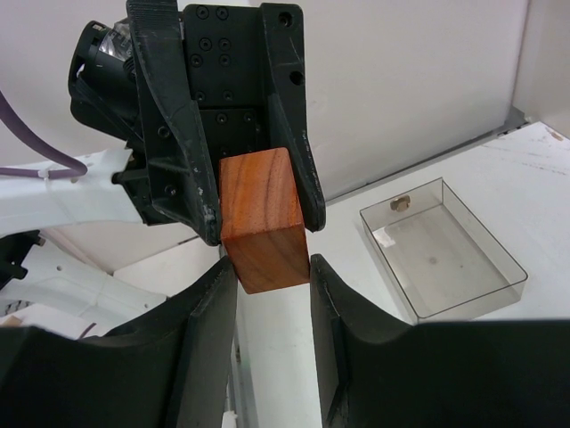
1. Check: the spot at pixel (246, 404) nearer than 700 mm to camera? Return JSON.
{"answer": true}
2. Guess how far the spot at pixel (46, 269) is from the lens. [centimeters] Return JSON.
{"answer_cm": 40.0}
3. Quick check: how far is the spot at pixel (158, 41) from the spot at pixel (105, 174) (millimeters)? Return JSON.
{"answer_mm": 177}
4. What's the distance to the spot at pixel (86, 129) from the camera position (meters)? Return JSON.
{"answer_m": 0.592}
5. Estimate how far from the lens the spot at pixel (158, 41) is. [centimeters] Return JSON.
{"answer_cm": 16.0}
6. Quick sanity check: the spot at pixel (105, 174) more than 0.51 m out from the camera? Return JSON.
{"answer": false}
